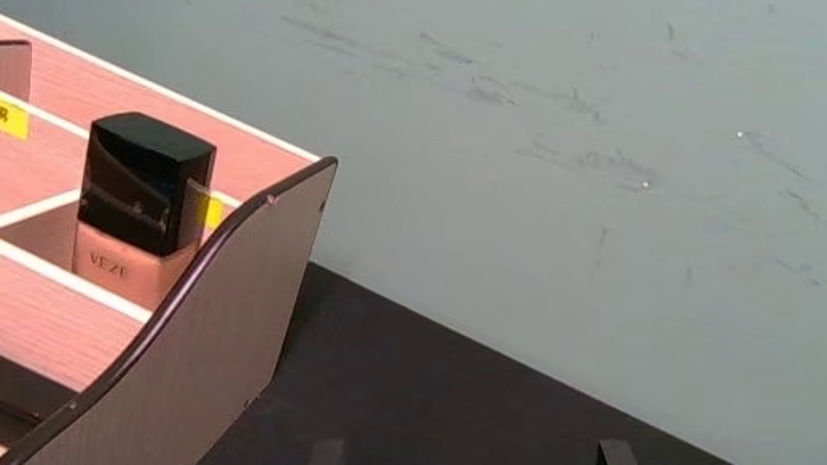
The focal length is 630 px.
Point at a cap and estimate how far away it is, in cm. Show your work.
Pixel: (147, 168)
Opposite edges: (136, 245), (157, 119)
Size in pixels = √((157 - 136)² + (245 - 119)²) = 128 px
Actual size ≈ 4.7 cm
Distance from the camera = focal length · actual size / size in pixels = 630 · 4.7 / 128 = 23.1 cm
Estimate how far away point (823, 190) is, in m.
0.384
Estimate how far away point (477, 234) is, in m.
0.455
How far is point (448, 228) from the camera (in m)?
0.459
